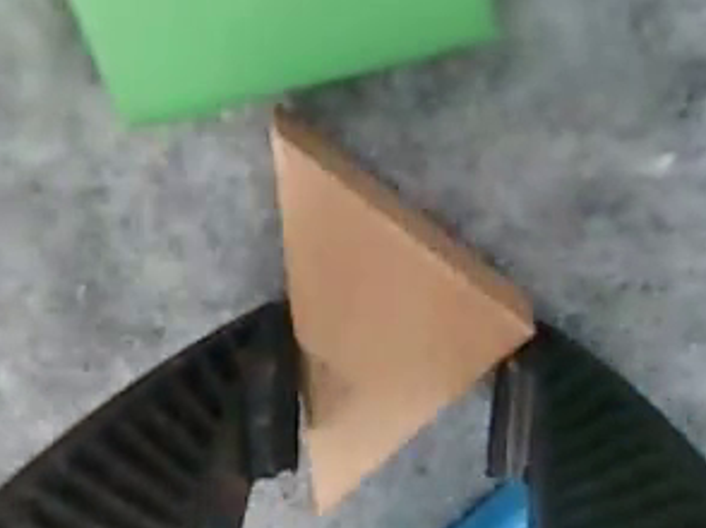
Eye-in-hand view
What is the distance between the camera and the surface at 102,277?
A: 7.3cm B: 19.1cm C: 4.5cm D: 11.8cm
D
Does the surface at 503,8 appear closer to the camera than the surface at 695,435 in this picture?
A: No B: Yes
B
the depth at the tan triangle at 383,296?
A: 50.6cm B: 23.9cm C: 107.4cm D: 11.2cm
D
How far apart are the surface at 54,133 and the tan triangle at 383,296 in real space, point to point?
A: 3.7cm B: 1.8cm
A
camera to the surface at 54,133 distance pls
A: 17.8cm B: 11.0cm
B
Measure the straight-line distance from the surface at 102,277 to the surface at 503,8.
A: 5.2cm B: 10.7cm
A
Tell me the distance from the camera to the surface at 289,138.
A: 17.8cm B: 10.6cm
B
